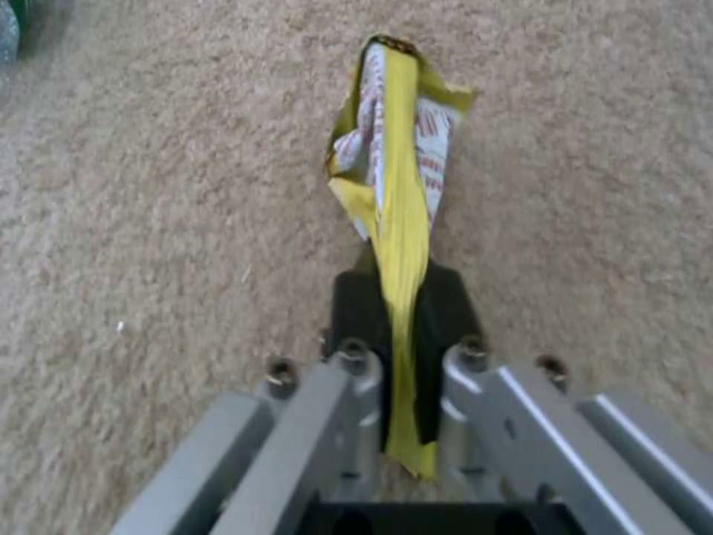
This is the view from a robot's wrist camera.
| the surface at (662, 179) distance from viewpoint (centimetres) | 12.6 |
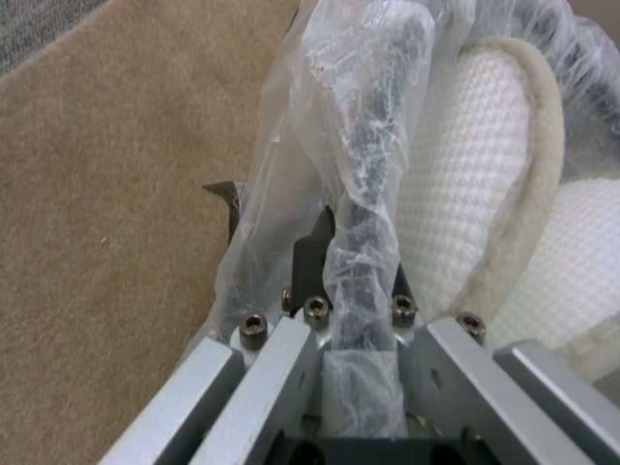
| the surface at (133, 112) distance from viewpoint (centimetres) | 35.9 |
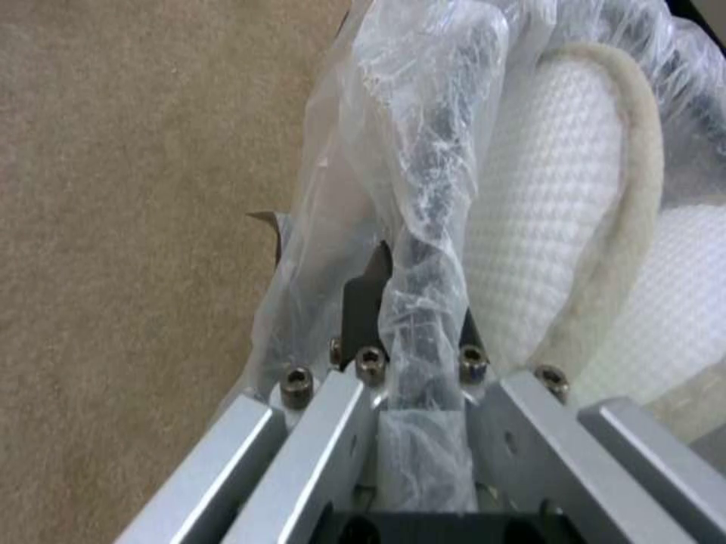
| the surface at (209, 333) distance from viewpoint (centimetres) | 34.6 |
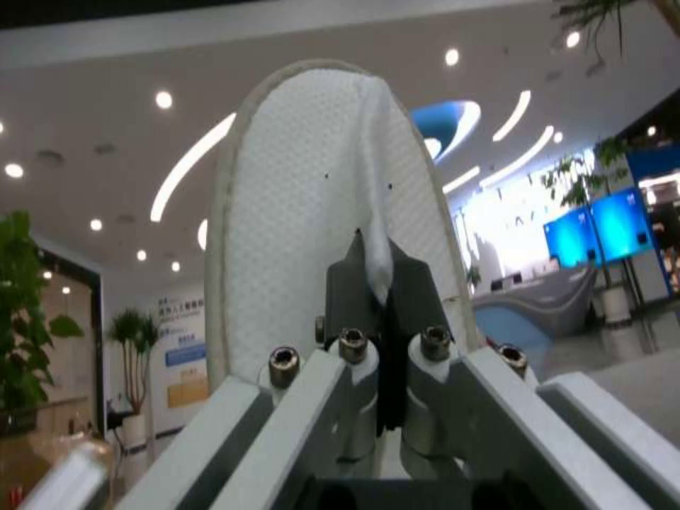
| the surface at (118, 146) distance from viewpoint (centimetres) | 386.0 |
